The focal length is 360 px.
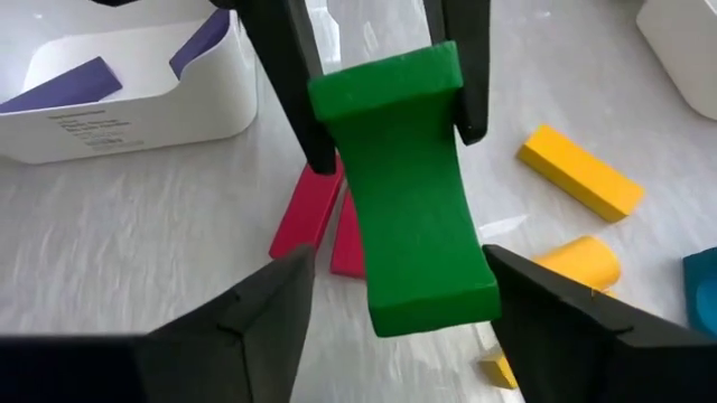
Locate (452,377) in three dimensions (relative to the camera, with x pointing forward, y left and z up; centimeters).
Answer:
(19.9, -5.2, -9.6)

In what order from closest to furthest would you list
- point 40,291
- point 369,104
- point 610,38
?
point 369,104
point 40,291
point 610,38

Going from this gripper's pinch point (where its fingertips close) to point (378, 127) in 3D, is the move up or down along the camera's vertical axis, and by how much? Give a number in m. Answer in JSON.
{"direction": "up", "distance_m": 0.035}

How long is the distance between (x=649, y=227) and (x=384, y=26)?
0.248 m

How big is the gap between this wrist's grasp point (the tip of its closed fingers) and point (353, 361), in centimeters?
11.8

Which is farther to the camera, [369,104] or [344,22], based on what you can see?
[344,22]

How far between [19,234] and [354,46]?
10.71 inches

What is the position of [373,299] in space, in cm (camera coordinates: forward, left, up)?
(8.3, -0.4, -2.2)

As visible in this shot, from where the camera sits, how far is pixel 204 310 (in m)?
0.067

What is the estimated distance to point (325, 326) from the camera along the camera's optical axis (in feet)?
0.691

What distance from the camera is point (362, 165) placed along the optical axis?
0.284 feet

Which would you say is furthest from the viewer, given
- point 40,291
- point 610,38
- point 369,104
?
point 610,38

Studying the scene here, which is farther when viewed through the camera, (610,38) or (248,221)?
(610,38)

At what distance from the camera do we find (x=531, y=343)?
80 mm

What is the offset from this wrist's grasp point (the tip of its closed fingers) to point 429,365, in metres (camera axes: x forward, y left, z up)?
(0.093, -0.030, -0.072)

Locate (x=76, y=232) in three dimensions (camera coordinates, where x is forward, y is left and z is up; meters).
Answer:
(0.236, 0.183, -0.020)

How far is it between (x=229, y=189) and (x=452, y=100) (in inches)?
7.94

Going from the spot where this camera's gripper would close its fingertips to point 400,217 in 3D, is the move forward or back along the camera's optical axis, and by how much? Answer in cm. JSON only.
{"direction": "back", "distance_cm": 2.3}

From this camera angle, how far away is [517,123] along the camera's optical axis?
26.9cm

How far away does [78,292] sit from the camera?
21.9cm

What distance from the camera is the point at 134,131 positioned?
0.238 metres

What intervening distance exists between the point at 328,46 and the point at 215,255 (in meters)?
0.190

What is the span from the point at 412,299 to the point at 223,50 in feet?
0.623

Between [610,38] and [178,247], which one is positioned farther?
[610,38]

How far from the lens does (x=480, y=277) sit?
3.14 inches

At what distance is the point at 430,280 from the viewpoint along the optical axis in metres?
0.081
